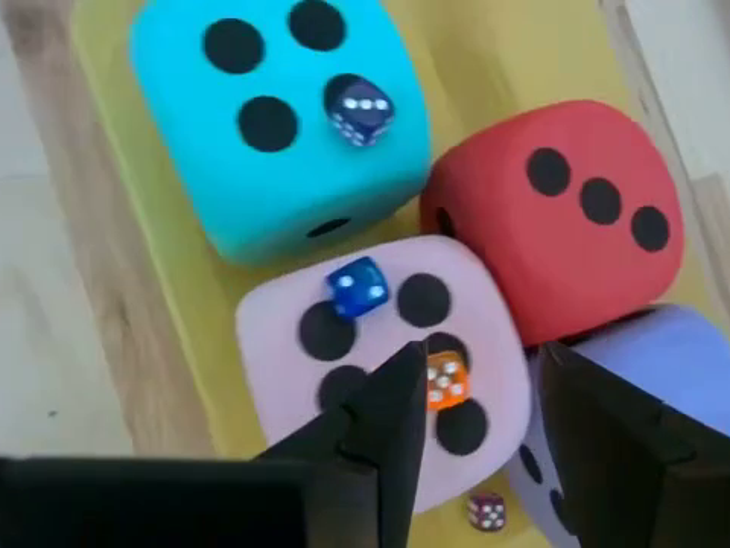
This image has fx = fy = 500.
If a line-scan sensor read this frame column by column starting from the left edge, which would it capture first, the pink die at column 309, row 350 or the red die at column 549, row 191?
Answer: the pink die
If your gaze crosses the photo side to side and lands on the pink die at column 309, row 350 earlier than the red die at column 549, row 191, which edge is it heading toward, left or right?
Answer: right
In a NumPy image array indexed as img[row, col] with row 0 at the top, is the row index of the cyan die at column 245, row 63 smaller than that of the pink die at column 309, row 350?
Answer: yes
